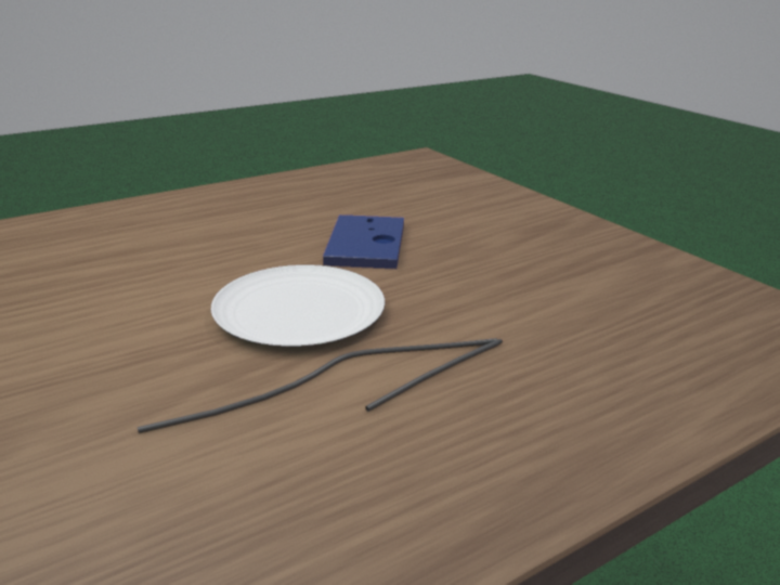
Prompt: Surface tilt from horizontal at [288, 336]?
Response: 4°

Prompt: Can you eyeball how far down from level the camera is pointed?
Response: 27°

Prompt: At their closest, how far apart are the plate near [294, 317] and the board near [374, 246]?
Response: 2 cm

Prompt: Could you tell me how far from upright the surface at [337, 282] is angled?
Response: 73°

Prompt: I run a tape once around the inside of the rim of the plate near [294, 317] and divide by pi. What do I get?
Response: 14 cm

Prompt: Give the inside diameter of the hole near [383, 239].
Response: 2 cm

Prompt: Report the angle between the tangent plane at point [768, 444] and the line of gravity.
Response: 1°

